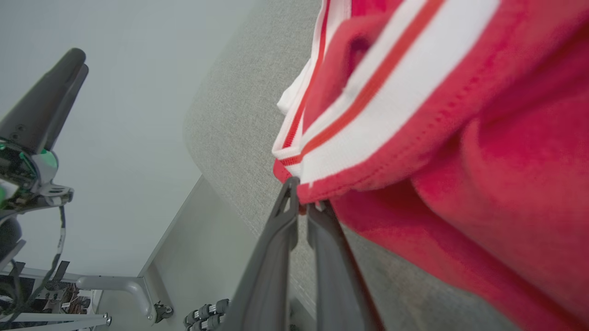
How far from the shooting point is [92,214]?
0.602m

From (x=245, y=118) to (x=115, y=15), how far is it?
0.553 meters

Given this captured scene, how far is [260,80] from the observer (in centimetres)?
24.9

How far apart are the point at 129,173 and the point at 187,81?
12.23 inches

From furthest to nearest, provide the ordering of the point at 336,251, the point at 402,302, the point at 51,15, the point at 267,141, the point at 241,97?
the point at 51,15 → the point at 241,97 → the point at 267,141 → the point at 402,302 → the point at 336,251

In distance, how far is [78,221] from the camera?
1.921 ft

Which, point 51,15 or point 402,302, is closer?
point 402,302

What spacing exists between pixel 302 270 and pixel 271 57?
218 millimetres

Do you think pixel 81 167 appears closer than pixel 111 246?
Yes

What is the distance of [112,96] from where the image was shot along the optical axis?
556 millimetres

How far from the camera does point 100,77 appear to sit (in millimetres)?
530

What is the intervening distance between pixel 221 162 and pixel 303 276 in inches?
6.37

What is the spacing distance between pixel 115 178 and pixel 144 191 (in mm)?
86

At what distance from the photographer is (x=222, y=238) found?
0.601 metres

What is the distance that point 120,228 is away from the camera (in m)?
0.664

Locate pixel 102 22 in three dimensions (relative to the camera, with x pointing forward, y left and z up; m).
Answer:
(0.504, 0.452, 0.331)

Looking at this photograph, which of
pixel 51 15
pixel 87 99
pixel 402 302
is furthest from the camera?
pixel 87 99

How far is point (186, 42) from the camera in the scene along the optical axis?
0.627m

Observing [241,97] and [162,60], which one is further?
[162,60]

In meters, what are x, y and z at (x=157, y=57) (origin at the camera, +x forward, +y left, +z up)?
(0.595, 0.369, 0.284)

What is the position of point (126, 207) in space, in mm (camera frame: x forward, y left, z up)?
(658, 499, -127)

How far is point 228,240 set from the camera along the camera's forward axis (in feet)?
1.960

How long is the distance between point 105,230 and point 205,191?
0.294 meters
